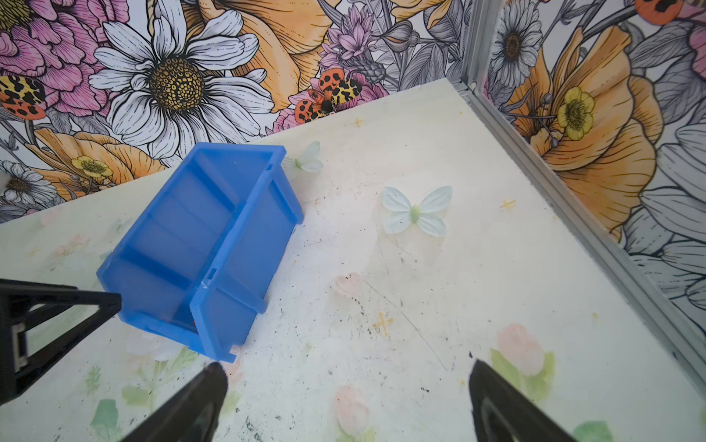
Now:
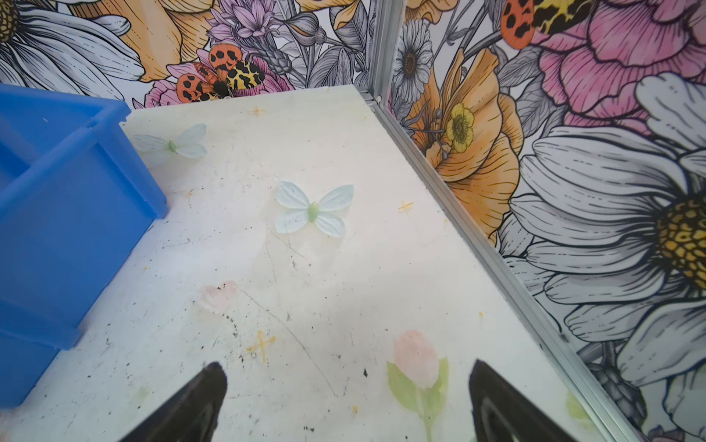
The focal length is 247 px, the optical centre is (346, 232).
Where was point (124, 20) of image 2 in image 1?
[262, 70]
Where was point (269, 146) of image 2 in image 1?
[371, 154]
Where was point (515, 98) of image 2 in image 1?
[653, 81]
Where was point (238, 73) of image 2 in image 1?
[341, 90]
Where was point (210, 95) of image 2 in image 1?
[318, 113]
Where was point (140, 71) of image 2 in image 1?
[271, 105]
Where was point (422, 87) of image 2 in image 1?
[527, 70]
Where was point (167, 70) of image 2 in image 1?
[288, 100]
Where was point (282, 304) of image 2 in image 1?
[396, 293]
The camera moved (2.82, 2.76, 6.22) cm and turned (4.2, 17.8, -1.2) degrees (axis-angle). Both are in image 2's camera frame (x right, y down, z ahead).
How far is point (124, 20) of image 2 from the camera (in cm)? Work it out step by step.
Match in image 1: (262, 70)
Lens distortion: small, but non-square pixels can throw off triangulation
Depth by eye ≈ 35.1 cm
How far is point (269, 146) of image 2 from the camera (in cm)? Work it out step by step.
Match in image 1: (371, 154)
Lens distortion: small
Corrected for the turn = (371, 154) rotated by (-4.2, -17.8, 1.2) degrees = (295, 172)
Shift in x = 295 − 269 = 26 px
Pixels from centre = 295 − 346 = -51 px
Depth = (focal length × move right − pixels from centre × move ahead) ÷ shift = (247 × 2.82 − (-51) × 6.22) ÷ 26 = (696.54 − (-317.22)) ÷ 26 = 1013.76 ÷ 26 = 39.0 cm
